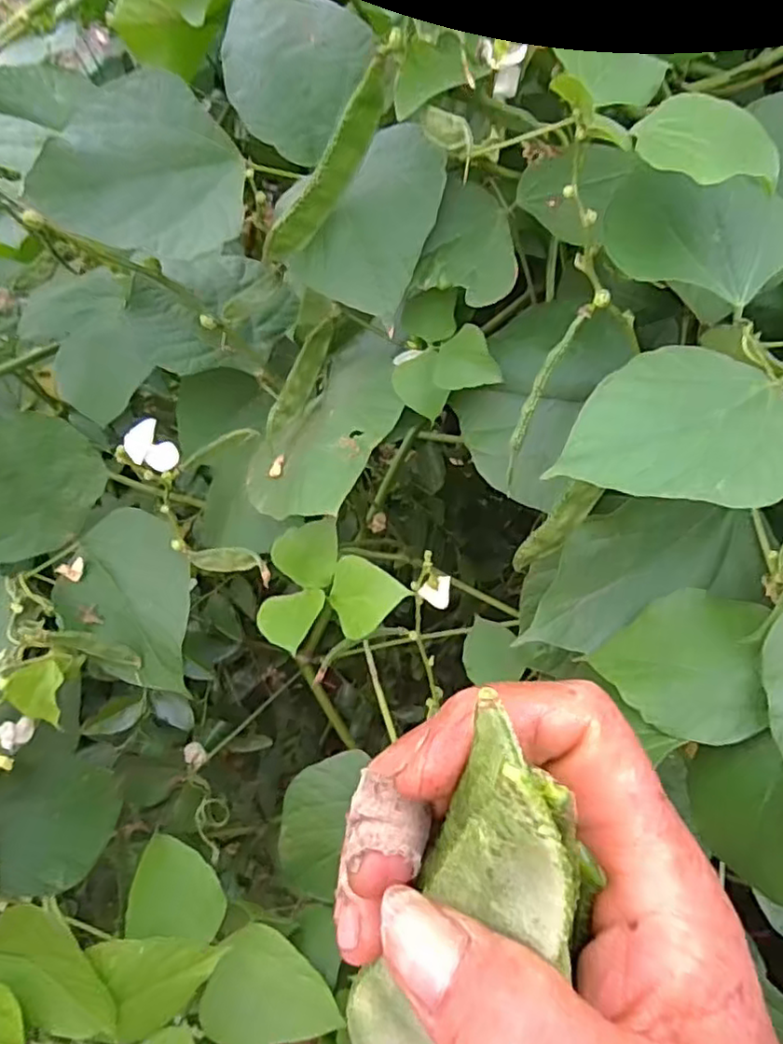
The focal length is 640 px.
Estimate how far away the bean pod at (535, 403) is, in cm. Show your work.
Endpoints: (585, 307), (506, 478)
True span ≈ 6.5 cm
Span in the image = √((585 - 506)² + (478 - 307)²) = 188 px
Depth = focal length × true span / span in the image = 640 × 6.5 / 188 = 22.1 cm
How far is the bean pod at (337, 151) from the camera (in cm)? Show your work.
Endpoints: (392, 62), (271, 261)
True span ≈ 9.1 cm
Span in the image = √((392 - 271)² + (261 - 62)²) = 233 px
Depth = focal length × true span / span in the image = 640 × 9.1 / 233 = 25.0 cm
